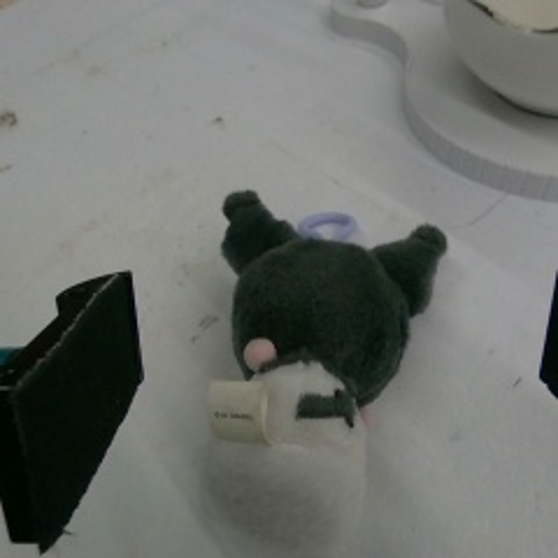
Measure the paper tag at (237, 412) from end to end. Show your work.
True span ~ 1.5 cm
Edge pixels: (237, 382), (237, 440)
Span in pixels = 440 - 382 = 58 px
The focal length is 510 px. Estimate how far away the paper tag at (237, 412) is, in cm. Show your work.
Depth = focal length * true span / span in pixels = 510 * 1.5 / 58 = 13.2 cm
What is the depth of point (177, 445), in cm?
18.9
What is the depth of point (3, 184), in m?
0.30
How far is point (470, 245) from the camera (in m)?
0.23
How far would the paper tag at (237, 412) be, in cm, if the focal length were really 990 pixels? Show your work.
Depth = focal length * true span / span in pixels = 990 * 1.5 / 58 = 25.6 cm
